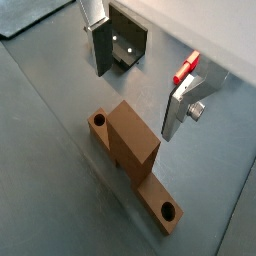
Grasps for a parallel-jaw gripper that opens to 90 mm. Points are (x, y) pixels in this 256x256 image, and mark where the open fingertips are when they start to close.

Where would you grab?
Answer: [[111, 175], [146, 118]]

